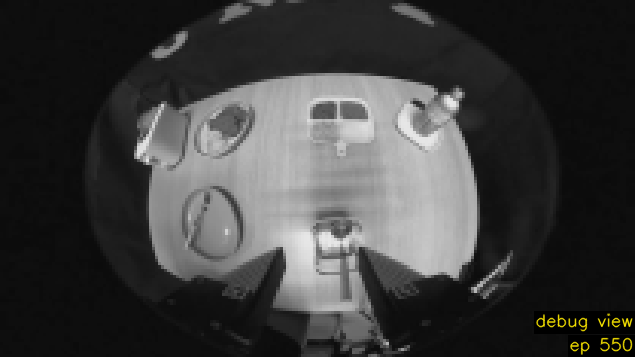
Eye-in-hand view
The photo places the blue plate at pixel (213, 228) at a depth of 32.3 cm.
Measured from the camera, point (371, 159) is 33.4 cm away.
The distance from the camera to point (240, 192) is 34.4 cm.
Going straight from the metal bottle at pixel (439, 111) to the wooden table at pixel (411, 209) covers 24.1 cm.
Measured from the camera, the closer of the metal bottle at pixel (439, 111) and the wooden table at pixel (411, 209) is the metal bottle.
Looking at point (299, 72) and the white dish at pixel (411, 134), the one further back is point (299, 72).
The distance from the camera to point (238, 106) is 37.3 cm.
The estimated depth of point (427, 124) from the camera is 28.2 cm.
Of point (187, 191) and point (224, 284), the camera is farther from point (187, 191).
